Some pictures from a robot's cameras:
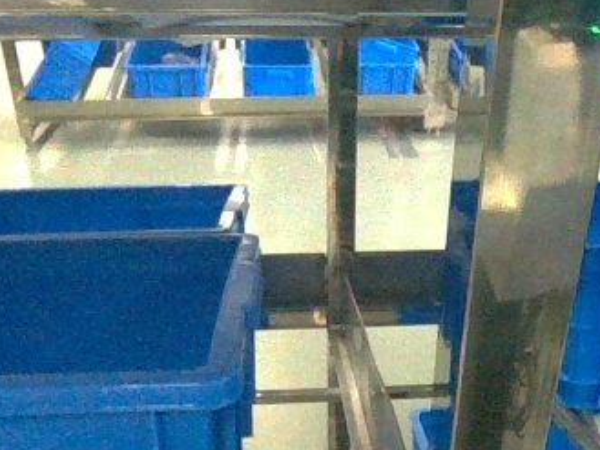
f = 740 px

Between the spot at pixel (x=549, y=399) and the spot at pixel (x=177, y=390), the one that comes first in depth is the spot at pixel (x=549, y=399).
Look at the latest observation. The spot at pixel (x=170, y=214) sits 96.4 cm from the camera.
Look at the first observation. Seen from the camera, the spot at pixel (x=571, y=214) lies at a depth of 23.6 cm.
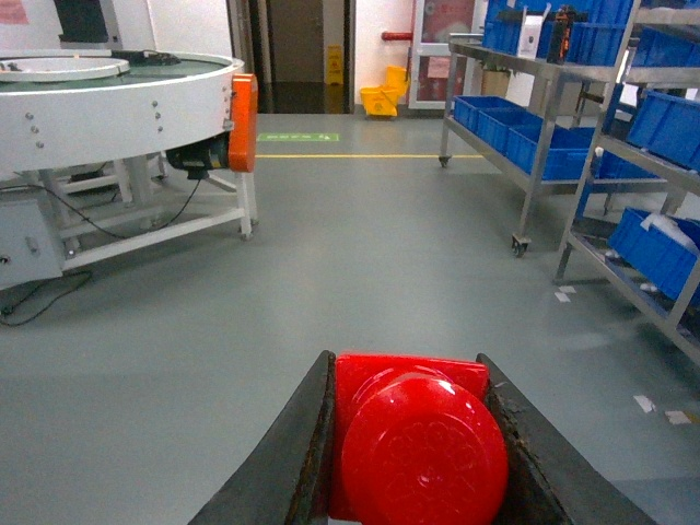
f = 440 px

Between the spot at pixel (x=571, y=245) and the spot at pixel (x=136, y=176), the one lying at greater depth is the spot at pixel (x=136, y=176).
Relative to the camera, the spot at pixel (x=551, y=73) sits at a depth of 186.8 cm.
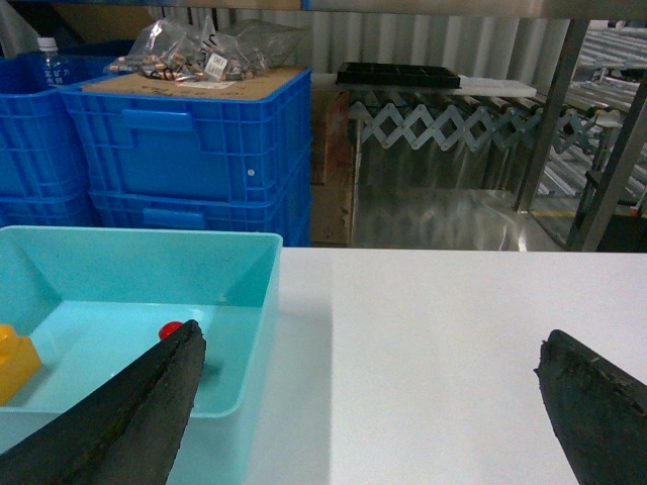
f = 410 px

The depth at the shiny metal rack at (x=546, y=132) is 122.7 cm.
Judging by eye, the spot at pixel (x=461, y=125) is 145.7 cm from the camera.
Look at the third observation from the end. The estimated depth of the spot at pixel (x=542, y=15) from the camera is 21.3 cm.
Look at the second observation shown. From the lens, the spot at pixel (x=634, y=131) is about 159.8 cm away.
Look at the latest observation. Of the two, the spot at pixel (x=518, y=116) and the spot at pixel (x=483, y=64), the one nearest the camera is the spot at pixel (x=518, y=116).
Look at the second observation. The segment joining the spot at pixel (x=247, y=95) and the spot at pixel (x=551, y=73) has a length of 133.4 cm.
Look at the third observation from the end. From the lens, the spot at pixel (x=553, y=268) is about 24.3 cm away.
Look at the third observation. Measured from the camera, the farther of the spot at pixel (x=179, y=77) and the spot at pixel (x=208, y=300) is the spot at pixel (x=179, y=77).
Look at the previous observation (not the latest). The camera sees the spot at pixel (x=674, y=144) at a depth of 142.4 cm.
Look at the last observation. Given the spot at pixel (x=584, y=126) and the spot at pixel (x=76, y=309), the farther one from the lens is the spot at pixel (x=584, y=126).
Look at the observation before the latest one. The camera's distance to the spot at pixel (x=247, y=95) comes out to 197.8 cm.
